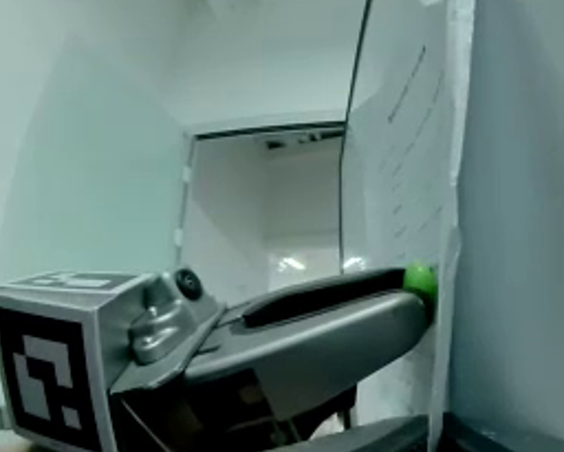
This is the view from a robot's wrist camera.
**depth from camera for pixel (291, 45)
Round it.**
209 cm

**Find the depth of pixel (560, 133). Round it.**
6 cm

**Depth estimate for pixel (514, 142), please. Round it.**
9 cm

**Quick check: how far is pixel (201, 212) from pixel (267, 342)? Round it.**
200 cm

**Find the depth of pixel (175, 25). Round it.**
234 cm

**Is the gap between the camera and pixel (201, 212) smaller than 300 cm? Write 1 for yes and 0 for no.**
1

